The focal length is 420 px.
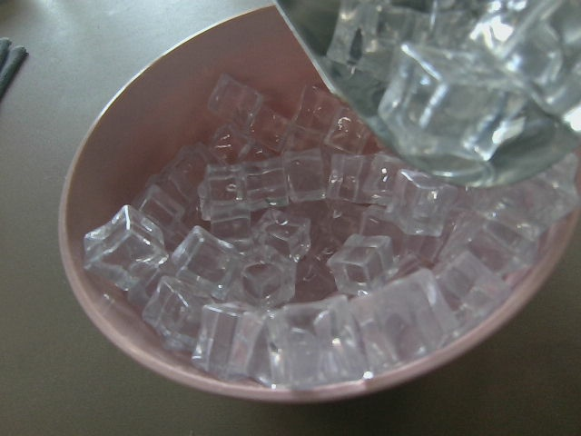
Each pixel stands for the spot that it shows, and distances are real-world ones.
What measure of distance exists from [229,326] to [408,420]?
0.107 meters

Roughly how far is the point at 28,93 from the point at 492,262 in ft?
1.422

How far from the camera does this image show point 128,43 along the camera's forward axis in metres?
0.415

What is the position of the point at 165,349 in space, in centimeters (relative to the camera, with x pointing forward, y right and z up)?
(13.7, -4.1, -4.2)

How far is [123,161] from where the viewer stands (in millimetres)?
206

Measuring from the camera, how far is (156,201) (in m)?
0.214

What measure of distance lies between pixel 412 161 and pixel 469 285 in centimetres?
4.3

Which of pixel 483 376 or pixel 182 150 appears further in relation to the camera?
pixel 182 150

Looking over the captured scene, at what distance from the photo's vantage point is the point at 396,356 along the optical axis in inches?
4.88

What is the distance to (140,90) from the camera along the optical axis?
215 mm

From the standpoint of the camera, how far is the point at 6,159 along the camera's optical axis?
1.153 feet

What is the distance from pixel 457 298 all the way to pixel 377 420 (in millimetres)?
93

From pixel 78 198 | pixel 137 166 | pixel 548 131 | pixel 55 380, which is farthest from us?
pixel 55 380

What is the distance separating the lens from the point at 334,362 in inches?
4.91

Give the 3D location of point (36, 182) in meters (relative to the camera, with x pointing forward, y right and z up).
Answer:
(0.329, -0.198, 0.030)

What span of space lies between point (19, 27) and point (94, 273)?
47.3cm

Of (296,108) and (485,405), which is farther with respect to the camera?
(296,108)

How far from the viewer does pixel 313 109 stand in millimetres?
255

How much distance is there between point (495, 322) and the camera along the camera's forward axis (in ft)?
0.369

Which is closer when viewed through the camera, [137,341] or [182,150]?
[137,341]

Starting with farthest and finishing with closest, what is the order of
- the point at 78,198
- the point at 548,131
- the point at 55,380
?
the point at 55,380 > the point at 78,198 > the point at 548,131

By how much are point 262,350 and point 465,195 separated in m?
0.107

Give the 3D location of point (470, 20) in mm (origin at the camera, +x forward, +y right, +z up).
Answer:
(117, 50, 56)
